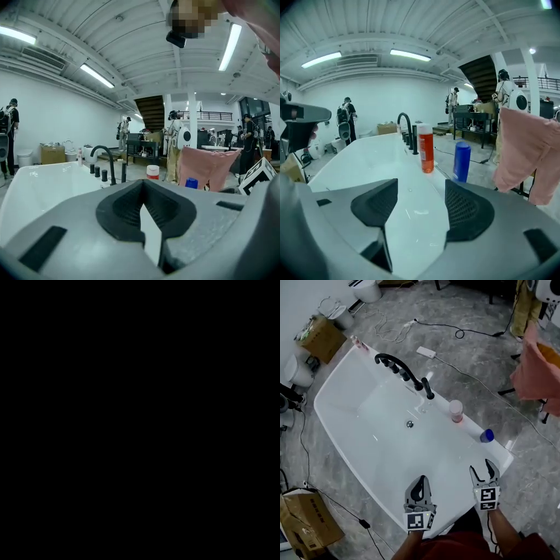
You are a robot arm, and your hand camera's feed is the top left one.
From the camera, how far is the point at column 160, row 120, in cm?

Around 437.7 cm.

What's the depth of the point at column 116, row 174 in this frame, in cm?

Around 205.3 cm.

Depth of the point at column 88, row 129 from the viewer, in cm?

Around 314.6 cm.

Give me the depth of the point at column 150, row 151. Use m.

Around 3.284 m.

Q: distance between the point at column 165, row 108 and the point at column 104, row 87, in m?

Around 2.631 m.

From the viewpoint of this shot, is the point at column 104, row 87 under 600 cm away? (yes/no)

Yes.

